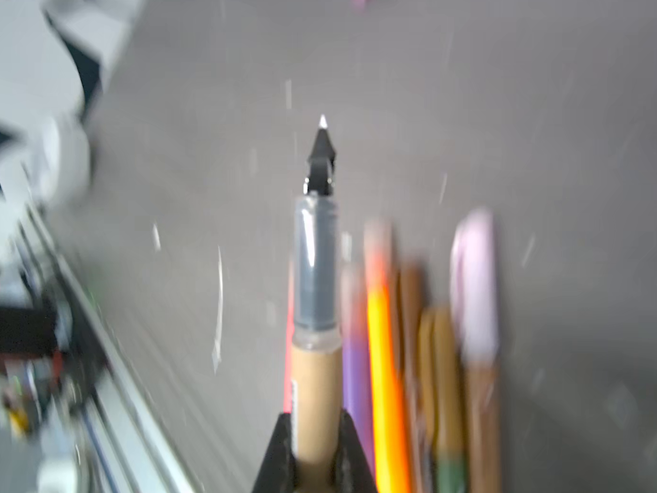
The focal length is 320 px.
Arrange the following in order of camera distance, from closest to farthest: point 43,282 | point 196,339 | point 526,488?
point 526,488
point 196,339
point 43,282

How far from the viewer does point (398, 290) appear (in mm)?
170

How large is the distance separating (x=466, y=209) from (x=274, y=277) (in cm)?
13.1

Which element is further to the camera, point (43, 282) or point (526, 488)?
point (43, 282)

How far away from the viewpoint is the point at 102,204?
15.72 inches

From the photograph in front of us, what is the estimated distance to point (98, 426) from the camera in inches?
11.21

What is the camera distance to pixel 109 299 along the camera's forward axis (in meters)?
0.333

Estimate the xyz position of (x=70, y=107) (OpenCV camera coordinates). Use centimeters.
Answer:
(-43.0, -21.8, 51.4)

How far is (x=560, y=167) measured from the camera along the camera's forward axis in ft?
0.516

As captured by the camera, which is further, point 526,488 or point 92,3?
point 92,3

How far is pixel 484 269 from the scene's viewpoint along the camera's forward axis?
16.1 centimetres

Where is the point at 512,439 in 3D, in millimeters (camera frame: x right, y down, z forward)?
(78, 76, 140)

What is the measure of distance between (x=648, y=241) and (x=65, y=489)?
41.5 cm

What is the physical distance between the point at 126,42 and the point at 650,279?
68.8cm

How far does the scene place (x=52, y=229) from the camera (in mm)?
471

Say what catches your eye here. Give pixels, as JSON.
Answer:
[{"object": "tan pen", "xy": [315, 377]}]

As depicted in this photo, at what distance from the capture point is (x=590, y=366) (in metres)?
0.134

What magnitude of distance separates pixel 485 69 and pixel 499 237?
9.5 cm
